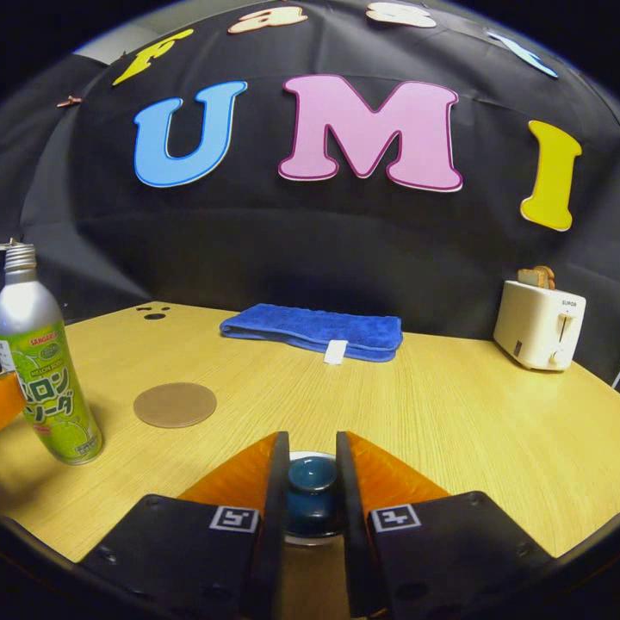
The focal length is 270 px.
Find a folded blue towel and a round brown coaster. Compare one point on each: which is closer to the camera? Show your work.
Folded blue towel: at (313, 331), depth ≈ 53.9 cm
Round brown coaster: at (175, 404), depth ≈ 27.3 cm
Comparison: 27.3 < 53.9
Answer: round brown coaster
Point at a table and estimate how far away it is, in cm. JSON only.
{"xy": [490, 430], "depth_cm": 24.4}
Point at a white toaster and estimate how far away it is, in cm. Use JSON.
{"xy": [540, 323], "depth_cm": 37.7}
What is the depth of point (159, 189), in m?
0.540
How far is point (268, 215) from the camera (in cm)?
54.9
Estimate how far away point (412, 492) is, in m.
0.078
